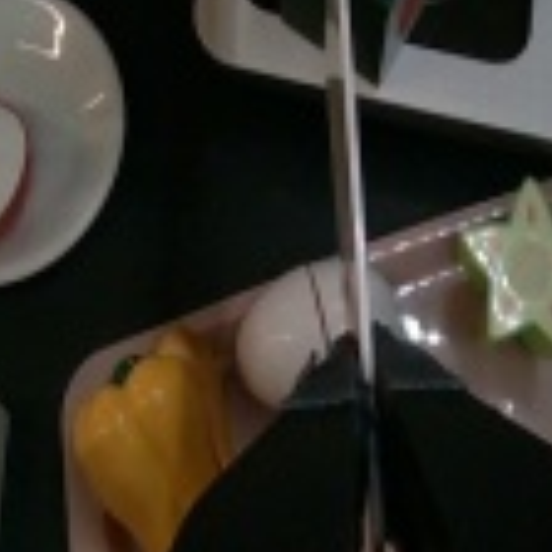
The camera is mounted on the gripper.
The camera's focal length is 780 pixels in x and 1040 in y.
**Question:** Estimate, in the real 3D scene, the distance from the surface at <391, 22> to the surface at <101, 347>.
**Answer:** Roughly 5.2 inches.

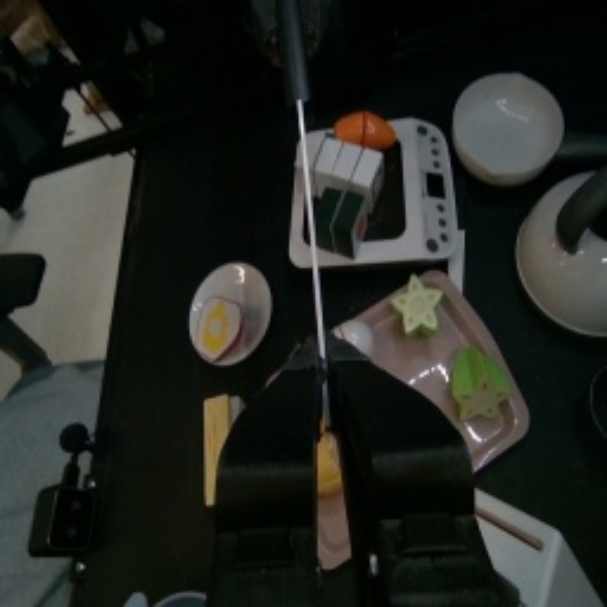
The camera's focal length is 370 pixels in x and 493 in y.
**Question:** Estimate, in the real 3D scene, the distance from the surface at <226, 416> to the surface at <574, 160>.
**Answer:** Roughly 15.9 inches.

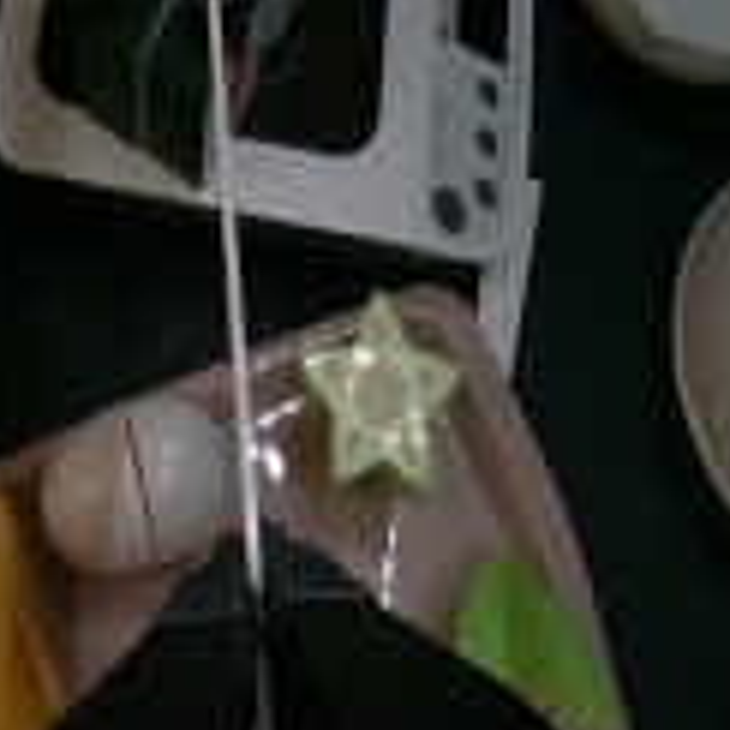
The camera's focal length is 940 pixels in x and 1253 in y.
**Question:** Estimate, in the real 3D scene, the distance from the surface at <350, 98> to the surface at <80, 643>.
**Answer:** Roughly 6.0 inches.

